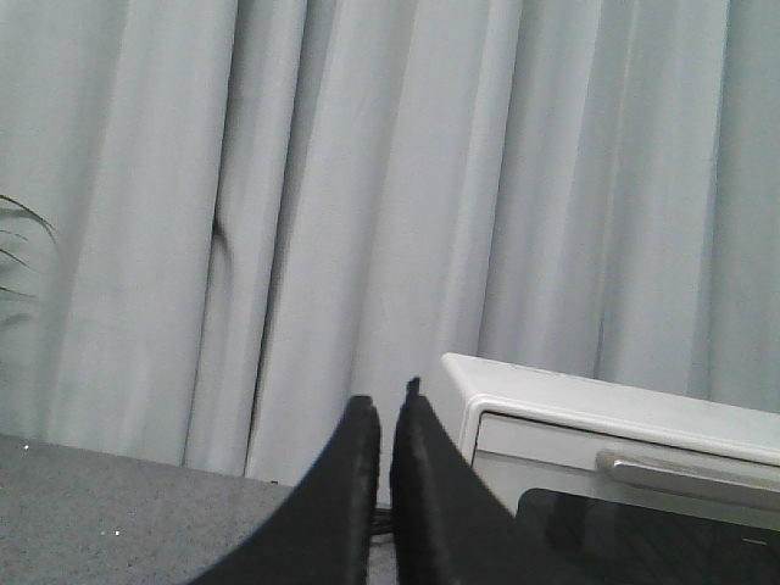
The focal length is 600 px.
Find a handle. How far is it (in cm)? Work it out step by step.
Position in the image: (642, 472)
Endpoints: (685, 495), (690, 466)
Apparent size = sqrt((690 - 685)^2 + (495 - 466)^2) = 29 px
Physical size ≈ 1.7 cm
Distance = focal length * physical size / apparent size = 600 * 1.7 / 29 = 35.2 cm
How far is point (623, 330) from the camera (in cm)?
72.2
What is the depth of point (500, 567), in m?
0.06
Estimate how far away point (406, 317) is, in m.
0.72
